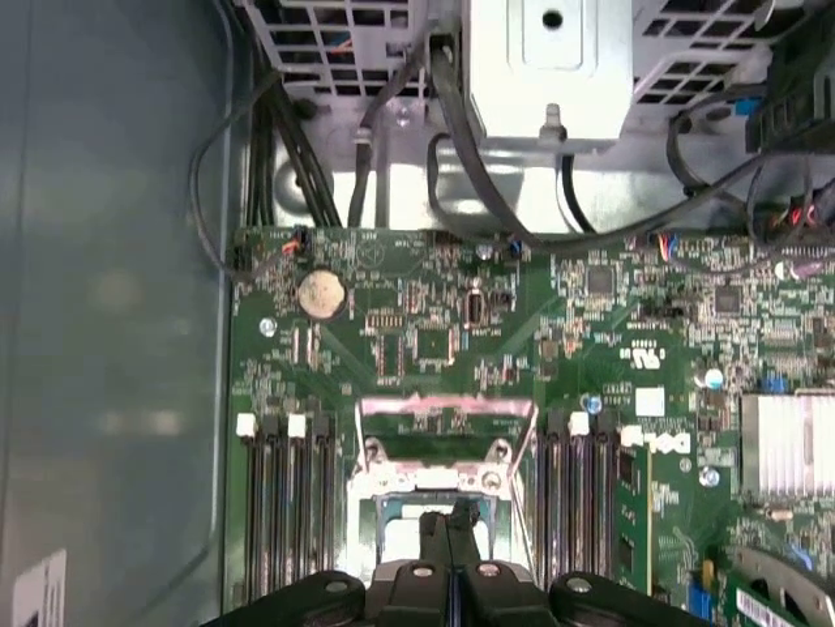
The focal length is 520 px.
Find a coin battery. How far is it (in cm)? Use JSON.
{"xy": [320, 294], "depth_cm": 22.3}
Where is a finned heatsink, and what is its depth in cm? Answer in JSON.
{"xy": [786, 446], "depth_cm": 22.0}
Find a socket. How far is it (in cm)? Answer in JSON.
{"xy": [437, 451], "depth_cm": 22.6}
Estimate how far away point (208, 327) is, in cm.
20.9
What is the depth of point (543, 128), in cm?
15.1
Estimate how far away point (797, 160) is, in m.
0.242
